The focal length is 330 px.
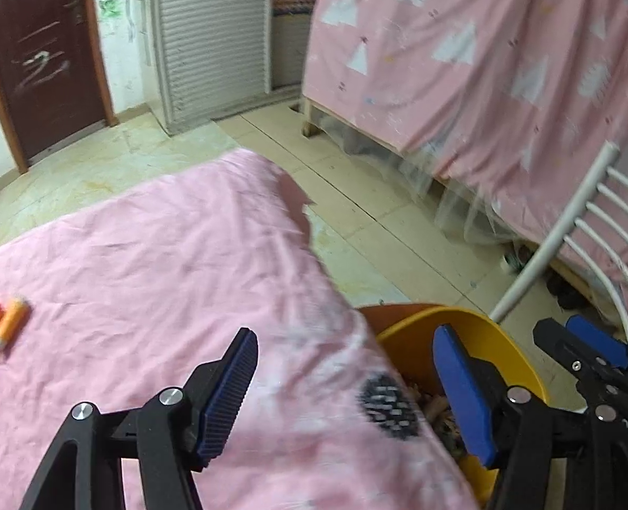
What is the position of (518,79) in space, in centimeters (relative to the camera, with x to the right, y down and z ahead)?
(72.6, -64.5, 87.5)

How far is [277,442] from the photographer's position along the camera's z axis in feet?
0.51

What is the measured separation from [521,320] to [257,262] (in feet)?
4.00

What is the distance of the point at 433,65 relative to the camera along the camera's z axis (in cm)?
104.2

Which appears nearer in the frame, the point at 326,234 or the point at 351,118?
the point at 326,234

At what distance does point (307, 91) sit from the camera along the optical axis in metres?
1.57

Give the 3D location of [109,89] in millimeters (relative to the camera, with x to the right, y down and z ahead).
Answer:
(-1521, -1183, 1787)

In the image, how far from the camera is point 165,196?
290mm

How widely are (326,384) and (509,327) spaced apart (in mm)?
1159

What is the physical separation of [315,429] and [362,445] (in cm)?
2.8

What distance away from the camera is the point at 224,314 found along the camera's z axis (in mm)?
216

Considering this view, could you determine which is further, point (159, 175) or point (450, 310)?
point (159, 175)

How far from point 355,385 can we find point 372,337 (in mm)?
47

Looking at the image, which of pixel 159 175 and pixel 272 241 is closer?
pixel 272 241

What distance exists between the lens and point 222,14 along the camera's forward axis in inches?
57.06

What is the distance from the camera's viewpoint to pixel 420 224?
54.09 inches

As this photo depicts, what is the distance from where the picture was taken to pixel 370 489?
0.463 ft

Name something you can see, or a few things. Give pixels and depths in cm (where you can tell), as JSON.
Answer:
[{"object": "curtained bed", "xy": [526, 51], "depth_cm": 79.4}, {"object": "small tube", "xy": [11, 313]}]
